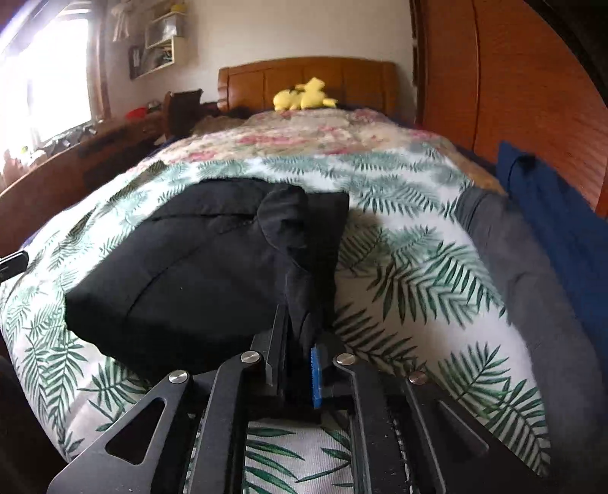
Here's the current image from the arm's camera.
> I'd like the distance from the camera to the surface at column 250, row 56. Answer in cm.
around 140.0 centimetres
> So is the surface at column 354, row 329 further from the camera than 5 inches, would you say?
yes
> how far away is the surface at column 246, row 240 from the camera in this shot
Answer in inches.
around 7.3 inches
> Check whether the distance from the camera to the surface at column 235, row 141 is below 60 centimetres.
no
